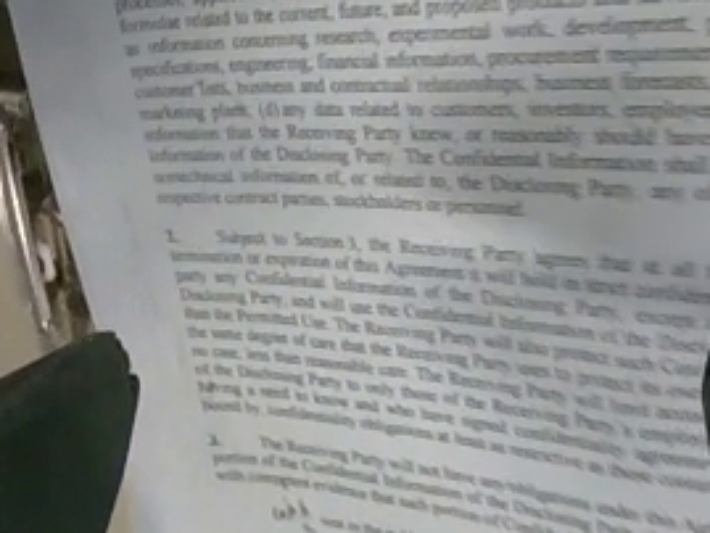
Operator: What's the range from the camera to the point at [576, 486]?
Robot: It's roughly 18.7 cm from the lens.
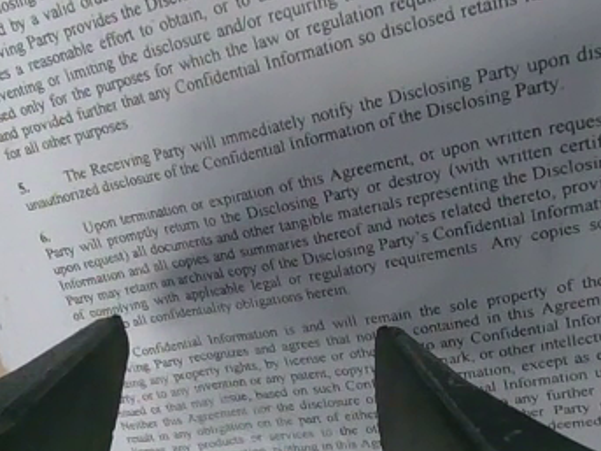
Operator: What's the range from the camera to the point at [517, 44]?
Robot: It's roughly 13.2 cm from the lens.
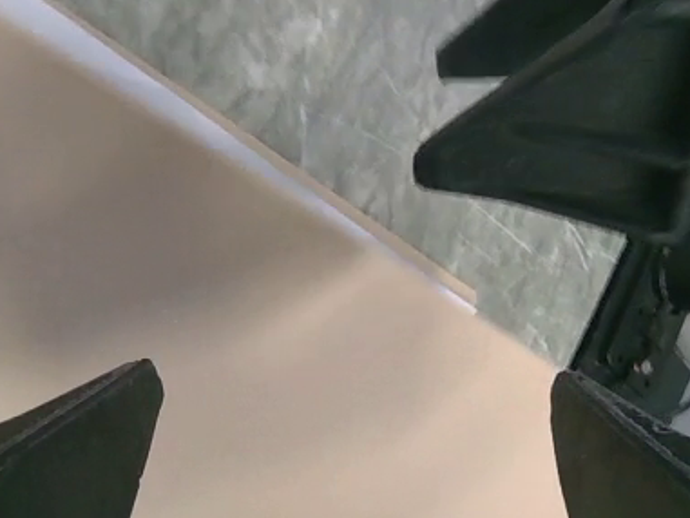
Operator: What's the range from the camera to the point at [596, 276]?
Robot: It's roughly 50.8 cm from the lens.
